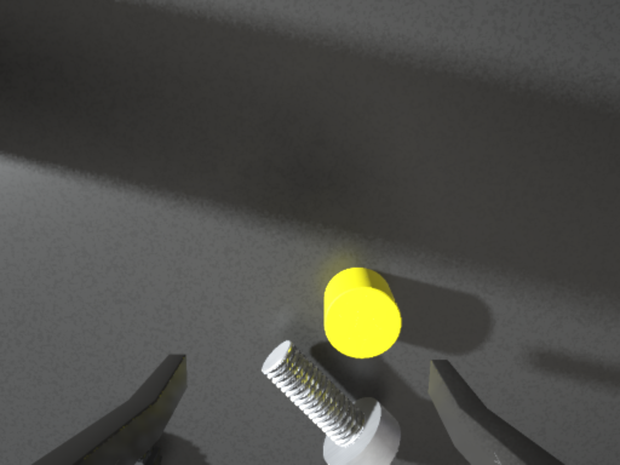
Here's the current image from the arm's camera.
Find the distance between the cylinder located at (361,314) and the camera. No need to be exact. I'd say 0.18 metres.
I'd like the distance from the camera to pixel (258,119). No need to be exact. The depth is 0.19 metres.
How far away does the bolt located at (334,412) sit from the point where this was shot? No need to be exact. The depth is 0.19 metres.
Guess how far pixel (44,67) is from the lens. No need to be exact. Close to 0.19 metres.
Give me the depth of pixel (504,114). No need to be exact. Somewhere near 0.18 metres.
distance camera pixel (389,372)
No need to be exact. That's 0.22 metres.
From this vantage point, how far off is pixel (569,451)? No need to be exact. About 0.22 metres.
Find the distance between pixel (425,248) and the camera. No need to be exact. The depth is 0.20 metres.
